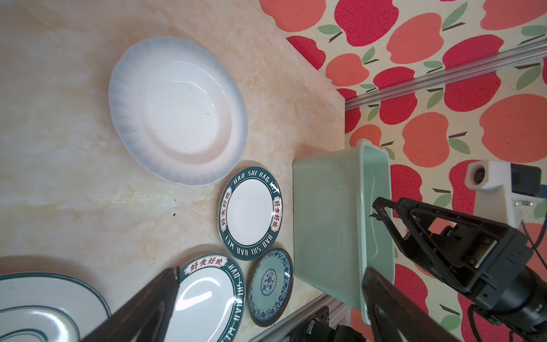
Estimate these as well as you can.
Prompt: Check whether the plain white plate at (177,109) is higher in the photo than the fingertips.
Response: yes

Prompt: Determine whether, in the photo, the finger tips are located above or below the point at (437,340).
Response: above

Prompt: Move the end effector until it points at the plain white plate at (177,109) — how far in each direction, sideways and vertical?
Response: 152 millimetres left, 25 millimetres up

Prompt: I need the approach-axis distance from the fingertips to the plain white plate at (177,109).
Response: 261 millimetres

